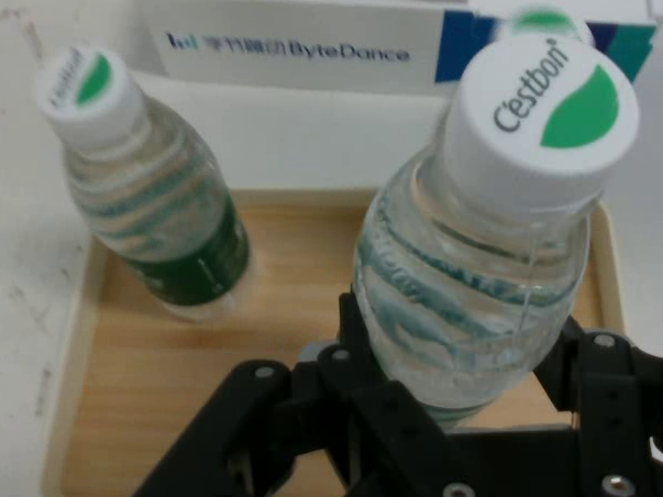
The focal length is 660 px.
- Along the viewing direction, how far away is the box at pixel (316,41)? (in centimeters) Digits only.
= 40.3
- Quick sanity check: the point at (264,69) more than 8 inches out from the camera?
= Yes.
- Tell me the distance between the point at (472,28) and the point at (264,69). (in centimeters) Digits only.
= 13.4
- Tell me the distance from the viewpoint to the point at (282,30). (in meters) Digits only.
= 0.397
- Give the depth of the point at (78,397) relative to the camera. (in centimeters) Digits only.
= 36.7
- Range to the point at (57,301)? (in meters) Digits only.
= 0.393
